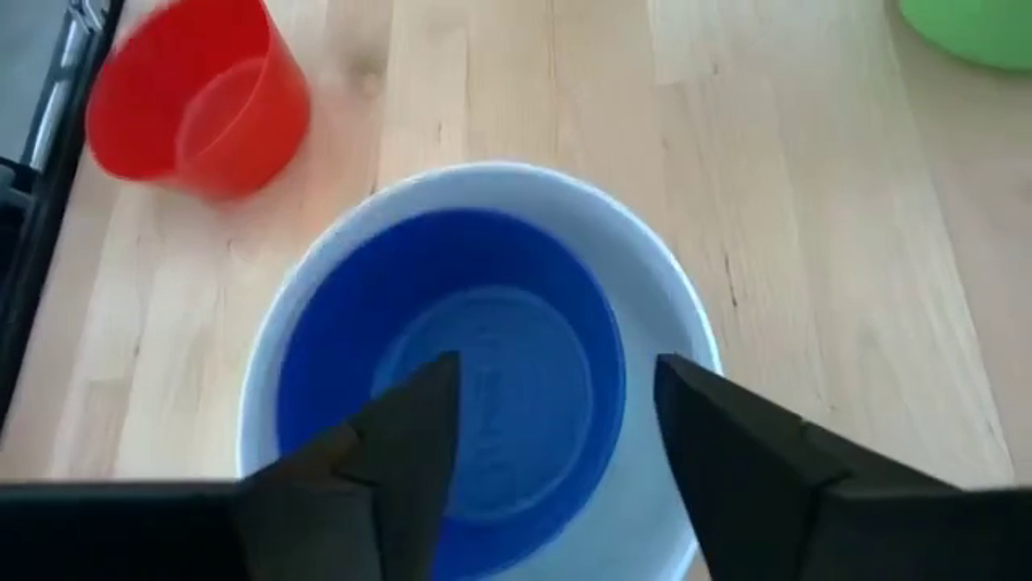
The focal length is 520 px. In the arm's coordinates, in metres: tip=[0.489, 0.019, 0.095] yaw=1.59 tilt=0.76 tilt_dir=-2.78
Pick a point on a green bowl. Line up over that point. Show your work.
Green bowl: at (979, 29)
Where the gripper would land: (618, 420)
Offset right in the picture ~ 0.137 m
Offset up in the picture ~ 0.130 m
Picture right, in the arm's axes = (cos(yaw), sin(yaw)) = (cos(1.59), sin(1.59)) = (-0.019, 1.000)
Picture up, in the arm's axes = (-sin(yaw), cos(yaw)) = (-1.000, -0.019)
Move = offset right * picture right + offset up * picture up = 0.137 * (-0.019, 1.000) + 0.130 * (-1.000, -0.019) = (-0.133, 0.135) m
New position = tip + move = (0.489, 0.019) + (-0.133, 0.135) = (0.356, 0.154) m
Distance to move = sqrt((-0.133)**2 + 0.135**2) = 0.190 m
Lined up already (within 0.02 m)? 0.190 >= 0.02, so no
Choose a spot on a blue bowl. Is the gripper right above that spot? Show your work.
Blue bowl: at (463, 283)
Where the gripper would land: (618, 420)
Offset right in the picture ~ -0.059 m
Offset up in the picture ~ 0.056 m
Picture right, in the arm's axes = (cos(yaw), sin(yaw)) = (cos(1.59), sin(1.59)) = (-0.019, 1.000)
Picture up, in the arm's axes = (-sin(yaw), cos(yaw)) = (-1.000, -0.019)
Move = offset right * picture right + offset up * picture up = -0.059 * (-0.019, 1.000) + 0.056 * (-1.000, -0.019) = (-0.055, -0.060) m
New position = tip + move = (0.489, 0.019) + (-0.055, -0.060) = (0.434, -0.041) m
Distance to move = sqrt((-0.055)**2 + (-0.060)**2) = 0.081 m
Lined up (within 0.02 m)? 0.081 >= 0.02, so no
